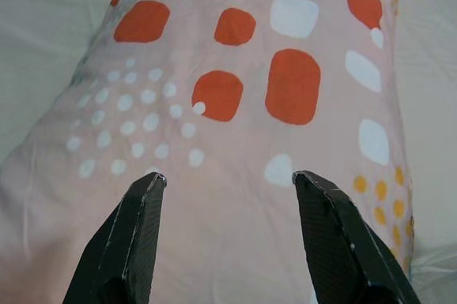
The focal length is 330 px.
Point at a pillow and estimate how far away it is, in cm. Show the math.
Position in the image: (228, 110)
Edges: (16, 148), (403, 148)
Apparent size = 403 - 16 = 387 px
Actual size ≈ 32.2 cm
Distance from the camera = focal length · actual size / apparent size = 330 · 32.2 / 387 = 27.5 cm
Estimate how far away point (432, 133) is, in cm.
43.5
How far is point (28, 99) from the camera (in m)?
0.444
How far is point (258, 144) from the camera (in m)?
0.250
